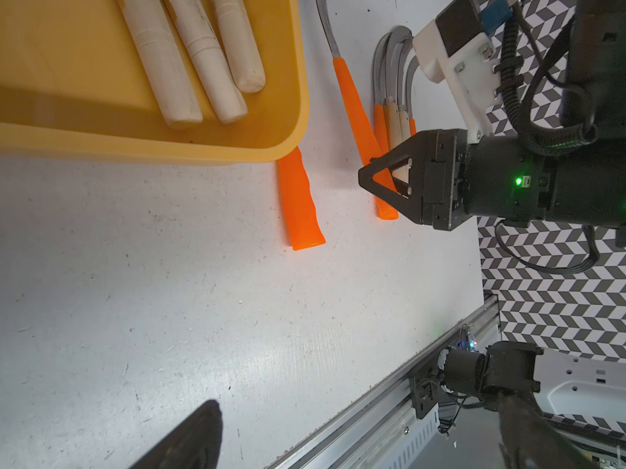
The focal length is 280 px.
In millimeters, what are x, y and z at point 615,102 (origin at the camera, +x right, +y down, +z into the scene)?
(161, -66, 136)

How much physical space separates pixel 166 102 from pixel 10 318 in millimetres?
143

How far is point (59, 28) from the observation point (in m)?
0.18

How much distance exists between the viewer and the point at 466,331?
19.74 inches

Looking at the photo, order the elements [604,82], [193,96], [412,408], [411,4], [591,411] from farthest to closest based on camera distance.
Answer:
[411,4] → [412,408] → [591,411] → [193,96] → [604,82]

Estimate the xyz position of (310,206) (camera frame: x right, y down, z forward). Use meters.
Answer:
(-0.001, -0.025, 0.279)

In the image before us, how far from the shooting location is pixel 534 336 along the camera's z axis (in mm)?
585

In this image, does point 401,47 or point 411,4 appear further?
point 411,4

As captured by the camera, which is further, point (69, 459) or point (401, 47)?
point (401, 47)

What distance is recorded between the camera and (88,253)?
0.18 metres

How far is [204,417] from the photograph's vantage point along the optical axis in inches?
3.65

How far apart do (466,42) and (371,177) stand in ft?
0.38

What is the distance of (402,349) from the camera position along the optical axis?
1.279 ft

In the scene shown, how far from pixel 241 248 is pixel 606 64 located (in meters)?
0.26

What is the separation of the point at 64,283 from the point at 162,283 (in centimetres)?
5.0

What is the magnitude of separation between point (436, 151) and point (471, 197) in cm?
4.2

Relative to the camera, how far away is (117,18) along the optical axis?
0.664ft

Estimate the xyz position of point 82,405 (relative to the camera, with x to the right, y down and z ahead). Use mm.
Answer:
(-137, 96, 179)

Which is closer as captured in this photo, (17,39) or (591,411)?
(17,39)

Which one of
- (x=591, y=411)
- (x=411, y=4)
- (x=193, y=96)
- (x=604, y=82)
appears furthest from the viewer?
(x=411, y=4)

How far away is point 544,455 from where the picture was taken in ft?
0.19

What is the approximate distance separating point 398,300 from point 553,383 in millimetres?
193

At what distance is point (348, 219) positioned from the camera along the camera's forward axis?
1.098 feet
